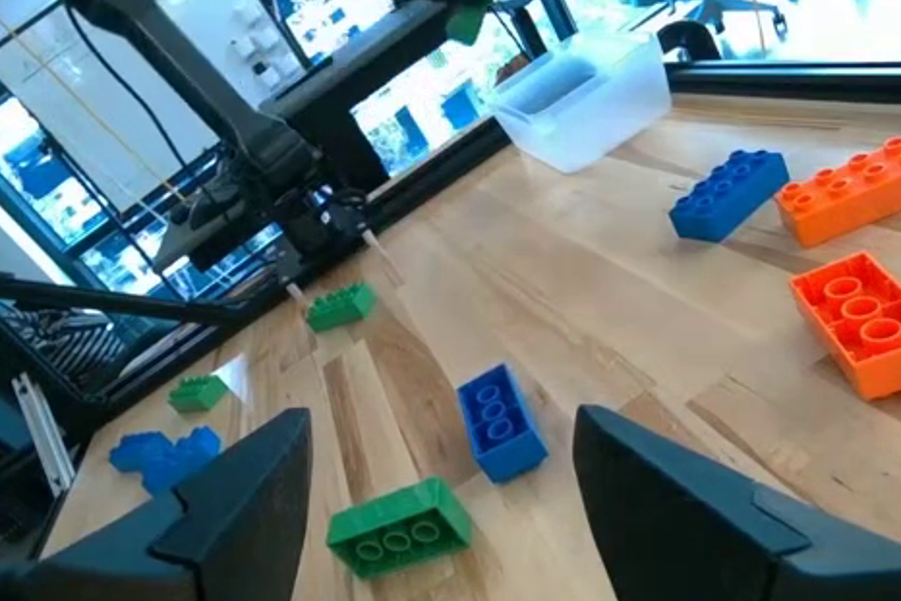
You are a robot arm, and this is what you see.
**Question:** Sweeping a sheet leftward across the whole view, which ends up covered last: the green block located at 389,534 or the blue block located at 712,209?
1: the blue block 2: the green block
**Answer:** 2: the green block

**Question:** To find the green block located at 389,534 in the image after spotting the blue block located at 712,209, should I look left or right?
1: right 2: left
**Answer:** 2: left

